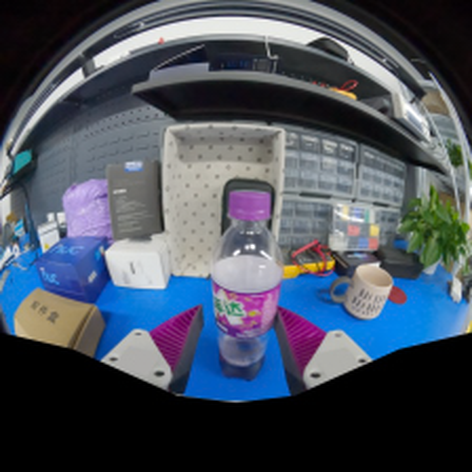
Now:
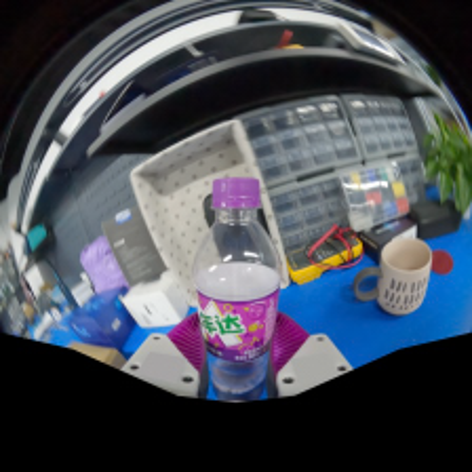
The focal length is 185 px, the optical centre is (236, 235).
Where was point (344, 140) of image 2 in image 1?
[347, 178]
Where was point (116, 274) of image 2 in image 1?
[100, 223]
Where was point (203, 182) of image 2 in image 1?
[225, 165]
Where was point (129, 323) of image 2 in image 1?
[104, 278]
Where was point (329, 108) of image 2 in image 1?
[347, 149]
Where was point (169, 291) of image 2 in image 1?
[163, 255]
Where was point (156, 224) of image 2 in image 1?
[171, 186]
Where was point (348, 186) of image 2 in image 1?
[339, 214]
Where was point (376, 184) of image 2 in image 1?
[358, 220]
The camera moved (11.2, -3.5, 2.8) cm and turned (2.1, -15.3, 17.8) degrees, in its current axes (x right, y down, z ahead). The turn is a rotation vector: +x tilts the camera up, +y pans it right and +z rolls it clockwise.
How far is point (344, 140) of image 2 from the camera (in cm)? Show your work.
Same point in image 1: (347, 178)
Lens distortion: too large to triangulate
Depth by eye ≈ 33.5 cm
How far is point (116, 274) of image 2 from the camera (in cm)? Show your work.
Same point in image 1: (100, 223)
Lens distortion: too large to triangulate
Depth by eye ≈ 45.1 cm
